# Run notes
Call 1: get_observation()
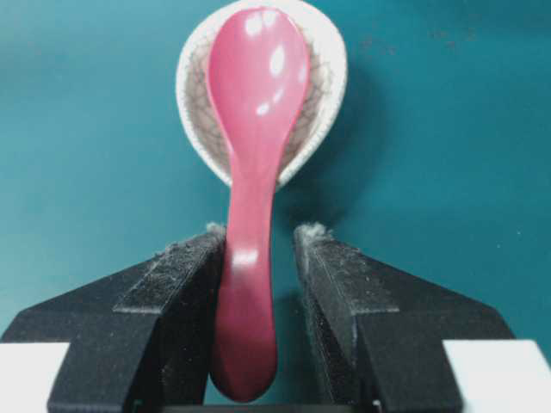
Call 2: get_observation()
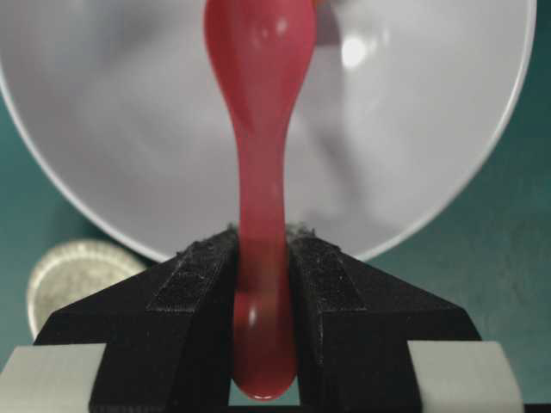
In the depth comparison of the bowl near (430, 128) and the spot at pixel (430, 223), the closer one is the bowl near (430, 128).
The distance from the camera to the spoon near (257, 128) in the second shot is 0.165 m.
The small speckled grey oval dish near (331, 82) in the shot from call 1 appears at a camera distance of 0.193 m.
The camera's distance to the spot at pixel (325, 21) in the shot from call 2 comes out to 0.201 m.
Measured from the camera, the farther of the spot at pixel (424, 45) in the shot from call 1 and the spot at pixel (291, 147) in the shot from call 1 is the spot at pixel (424, 45) in the shot from call 1.
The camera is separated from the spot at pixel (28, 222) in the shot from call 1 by 0.214 m.
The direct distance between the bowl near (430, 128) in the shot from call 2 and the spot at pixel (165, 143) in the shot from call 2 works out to 0.093 m.
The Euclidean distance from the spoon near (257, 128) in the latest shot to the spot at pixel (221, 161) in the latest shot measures 0.044 m.
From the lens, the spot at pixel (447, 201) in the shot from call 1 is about 0.195 m away.
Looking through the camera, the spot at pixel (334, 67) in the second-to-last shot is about 0.195 m away.
